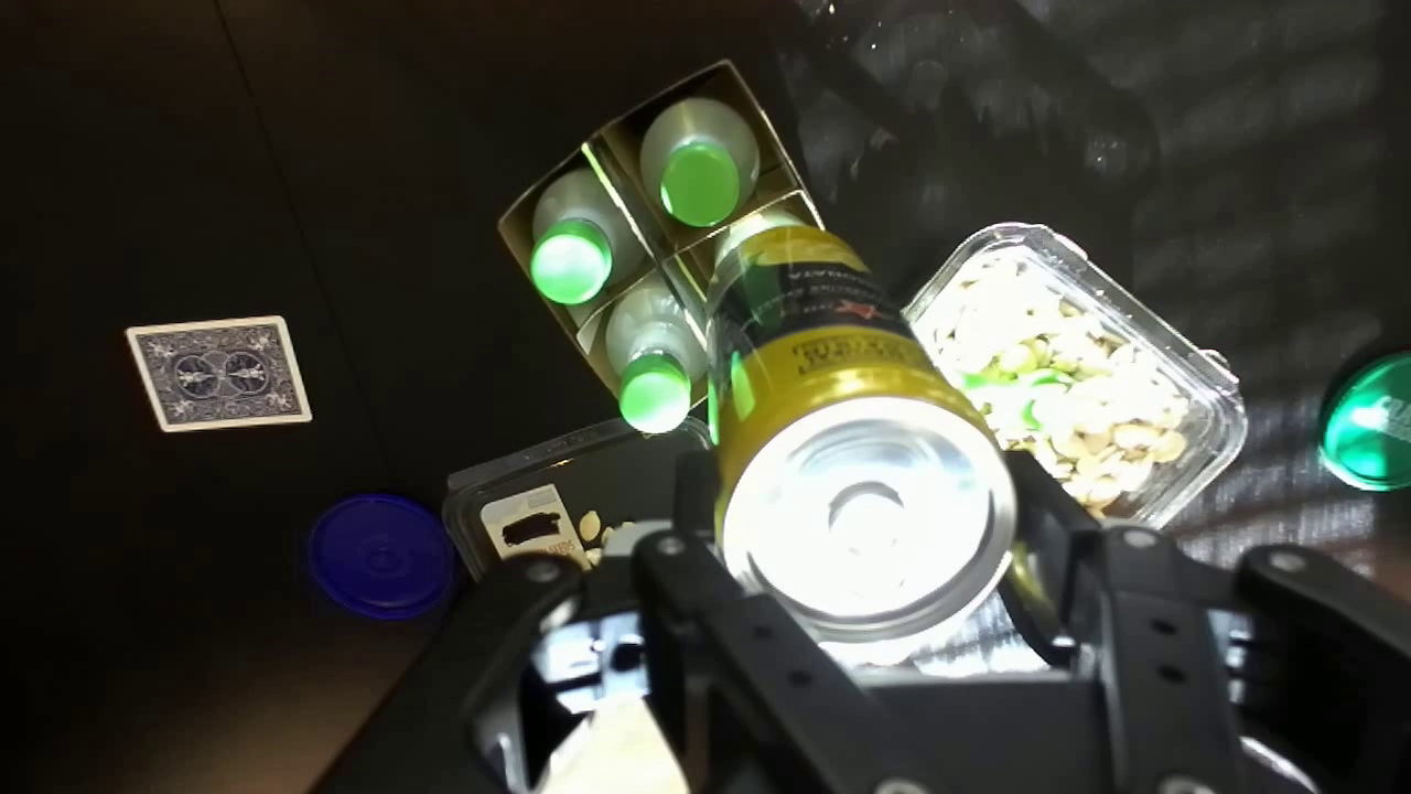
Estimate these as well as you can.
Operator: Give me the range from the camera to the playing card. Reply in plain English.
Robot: About 468 mm.
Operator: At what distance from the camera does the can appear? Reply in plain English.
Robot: Approximately 162 mm.
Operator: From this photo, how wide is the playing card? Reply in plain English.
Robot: Maybe 65 mm.
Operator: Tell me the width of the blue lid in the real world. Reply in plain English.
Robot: Looks like 93 mm.
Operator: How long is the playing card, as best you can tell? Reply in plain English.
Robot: Best guess, 92 mm.
